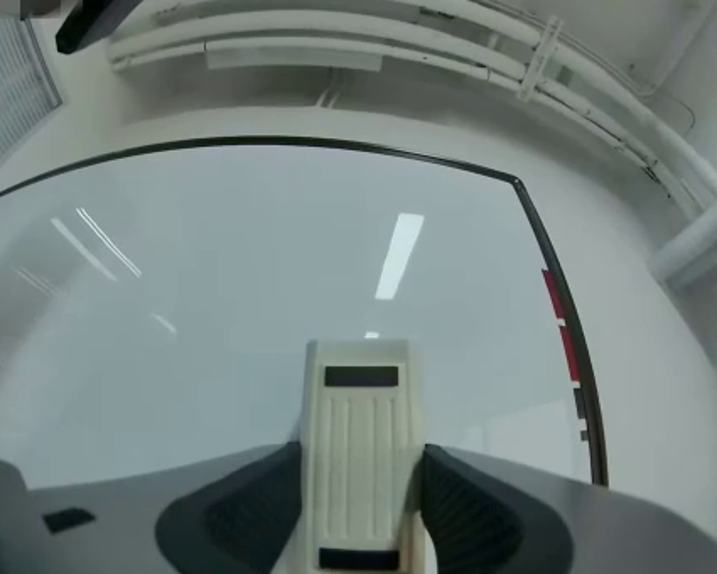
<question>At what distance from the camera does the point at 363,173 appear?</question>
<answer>~29.1 cm</answer>
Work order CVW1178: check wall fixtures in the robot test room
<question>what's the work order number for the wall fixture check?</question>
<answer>The work order number is CVW1178.</answer>
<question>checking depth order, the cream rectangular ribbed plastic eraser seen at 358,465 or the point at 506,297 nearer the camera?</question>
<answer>the cream rectangular ribbed plastic eraser seen at 358,465</answer>
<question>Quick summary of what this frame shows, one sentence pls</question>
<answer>A gripper holds a cream ribbed block with two dark strips in front of a dark-framed whiteboard, with pipes running along the wall above.</answer>
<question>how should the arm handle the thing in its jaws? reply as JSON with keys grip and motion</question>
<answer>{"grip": "hold it firmly by its two long sides without crushing it", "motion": "move slowly and keep it flat to the surface if pressing it against the board"}</answer>
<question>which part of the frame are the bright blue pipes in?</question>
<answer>The top, but they're white, not blue.</answer>
